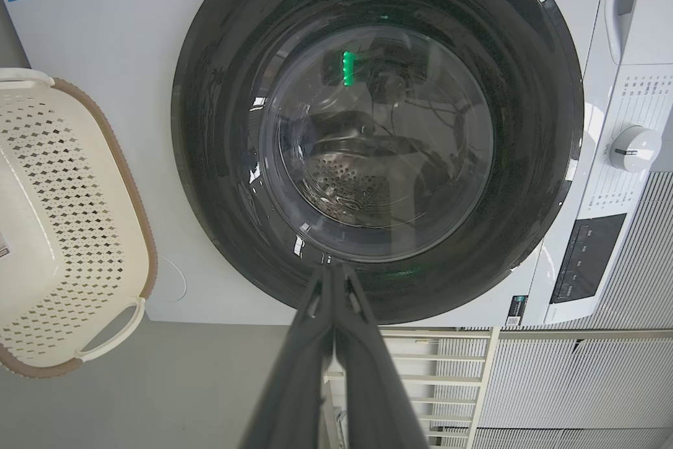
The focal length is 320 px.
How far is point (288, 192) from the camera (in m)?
0.424
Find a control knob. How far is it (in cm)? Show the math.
Position in the image: (633, 147)
Edge pixels: (628, 171), (642, 126)
Apparent span = √((642 - 628)² + (171 - 126)²) = 47 px
Real span ≈ 5.0 cm
Depth = focal length × real span / apparent span = 320 × 5.0 / 47 = 34.0 cm
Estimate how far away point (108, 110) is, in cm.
38.5
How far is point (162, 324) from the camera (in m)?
0.623
